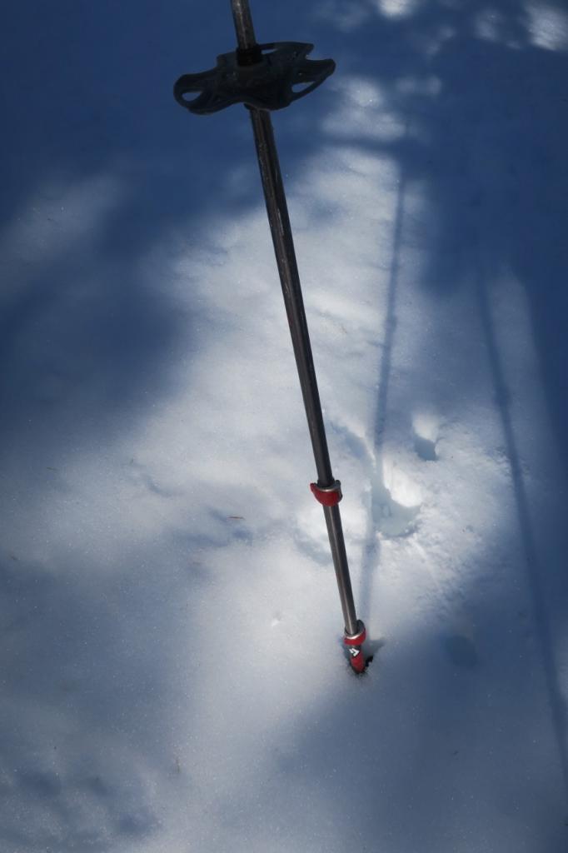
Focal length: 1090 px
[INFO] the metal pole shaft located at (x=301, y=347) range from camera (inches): 38.2
